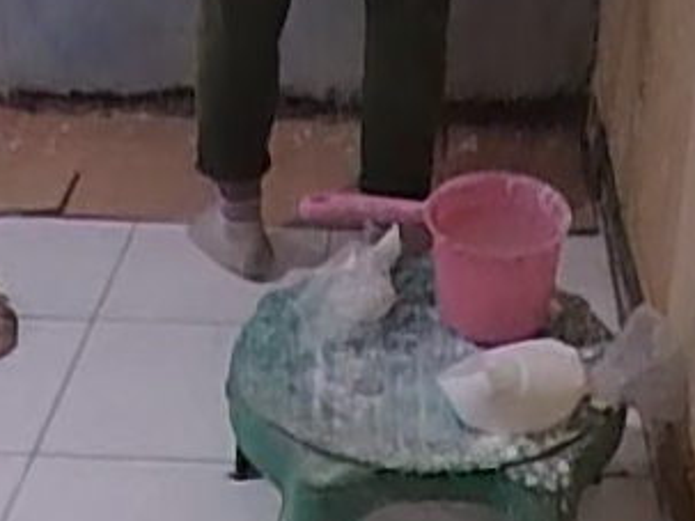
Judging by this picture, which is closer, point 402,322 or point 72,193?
point 402,322

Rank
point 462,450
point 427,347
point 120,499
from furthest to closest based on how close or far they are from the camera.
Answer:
1. point 120,499
2. point 427,347
3. point 462,450

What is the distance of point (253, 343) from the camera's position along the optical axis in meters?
1.36

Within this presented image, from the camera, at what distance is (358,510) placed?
1.18 m

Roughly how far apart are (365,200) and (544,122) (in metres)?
0.83

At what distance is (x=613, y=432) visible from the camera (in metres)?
1.26

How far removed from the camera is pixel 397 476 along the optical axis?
3.741ft

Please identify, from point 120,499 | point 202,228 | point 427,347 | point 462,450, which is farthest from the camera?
point 202,228

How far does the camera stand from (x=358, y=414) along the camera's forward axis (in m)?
1.26

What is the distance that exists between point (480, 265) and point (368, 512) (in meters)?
0.25

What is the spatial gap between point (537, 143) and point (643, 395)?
868mm

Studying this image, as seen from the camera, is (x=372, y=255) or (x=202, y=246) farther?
(x=202, y=246)

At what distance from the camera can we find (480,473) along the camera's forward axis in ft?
3.77

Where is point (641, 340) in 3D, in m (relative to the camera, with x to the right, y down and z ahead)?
(0.275, 0.075, 1.238)

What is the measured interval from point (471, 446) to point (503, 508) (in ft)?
0.20

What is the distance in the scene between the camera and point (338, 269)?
137.2 cm

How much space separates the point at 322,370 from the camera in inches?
51.17

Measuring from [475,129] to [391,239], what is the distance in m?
0.78

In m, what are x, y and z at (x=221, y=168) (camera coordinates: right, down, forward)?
(-0.160, -0.117, 1.716)

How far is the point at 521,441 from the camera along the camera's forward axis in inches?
45.90

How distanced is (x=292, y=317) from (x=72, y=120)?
38.95 inches

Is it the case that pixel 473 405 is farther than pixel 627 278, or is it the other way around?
pixel 627 278

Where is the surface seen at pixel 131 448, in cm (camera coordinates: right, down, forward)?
(-25.5, 22.3, 161.4)
